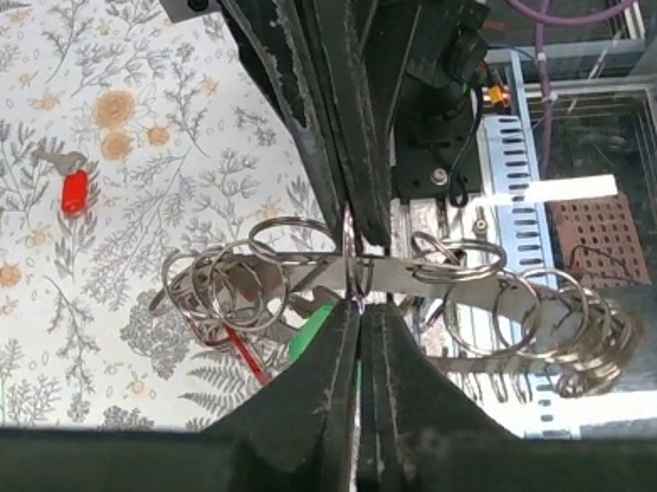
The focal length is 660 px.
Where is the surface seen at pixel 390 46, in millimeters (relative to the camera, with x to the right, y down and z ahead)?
(16, -52, 169)

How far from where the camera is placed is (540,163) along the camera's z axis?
547 millimetres

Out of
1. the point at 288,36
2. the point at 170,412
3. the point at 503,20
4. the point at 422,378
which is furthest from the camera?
the point at 503,20

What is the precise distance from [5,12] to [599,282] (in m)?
0.629

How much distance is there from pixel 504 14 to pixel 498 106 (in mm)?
103

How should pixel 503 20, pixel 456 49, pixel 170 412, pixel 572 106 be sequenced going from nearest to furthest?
pixel 456 49 → pixel 170 412 → pixel 572 106 → pixel 503 20

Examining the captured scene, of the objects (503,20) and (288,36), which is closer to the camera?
(288,36)

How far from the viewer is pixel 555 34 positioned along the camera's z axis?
59.3 cm

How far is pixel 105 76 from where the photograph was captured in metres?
0.634

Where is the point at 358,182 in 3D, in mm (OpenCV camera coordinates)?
(6, -13, 134)

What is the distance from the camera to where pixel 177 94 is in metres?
0.616

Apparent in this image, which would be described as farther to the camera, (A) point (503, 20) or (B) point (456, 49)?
(A) point (503, 20)

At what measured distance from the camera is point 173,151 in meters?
0.593

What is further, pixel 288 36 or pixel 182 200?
pixel 182 200

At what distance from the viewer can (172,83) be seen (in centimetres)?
62.1

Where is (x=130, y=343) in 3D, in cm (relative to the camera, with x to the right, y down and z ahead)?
(-15.7, 7.7, 53.4)

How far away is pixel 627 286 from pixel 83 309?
43.9 cm

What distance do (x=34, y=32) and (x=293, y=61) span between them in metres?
0.631

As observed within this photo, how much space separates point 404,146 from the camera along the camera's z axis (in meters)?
0.555

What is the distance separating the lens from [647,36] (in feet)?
1.904

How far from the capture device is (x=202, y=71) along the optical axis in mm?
622

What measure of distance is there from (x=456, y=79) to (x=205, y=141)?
0.773 feet

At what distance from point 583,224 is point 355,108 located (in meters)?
0.442
